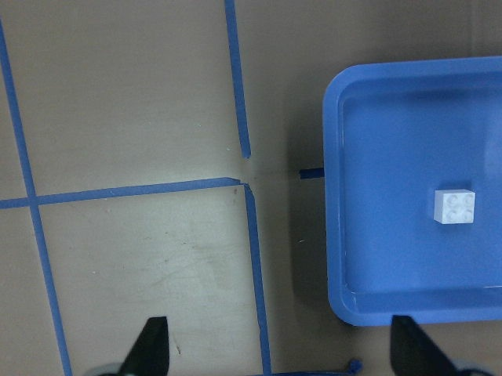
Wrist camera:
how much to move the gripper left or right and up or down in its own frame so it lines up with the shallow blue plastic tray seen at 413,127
15.3 cm right, then 9.7 cm up
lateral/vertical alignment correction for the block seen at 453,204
19.0 cm right, then 1.9 cm up
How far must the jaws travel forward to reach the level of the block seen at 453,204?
Around 21.5 cm
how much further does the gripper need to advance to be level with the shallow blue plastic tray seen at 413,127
Around 23.1 cm
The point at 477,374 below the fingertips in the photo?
Yes
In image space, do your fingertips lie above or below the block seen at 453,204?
Below
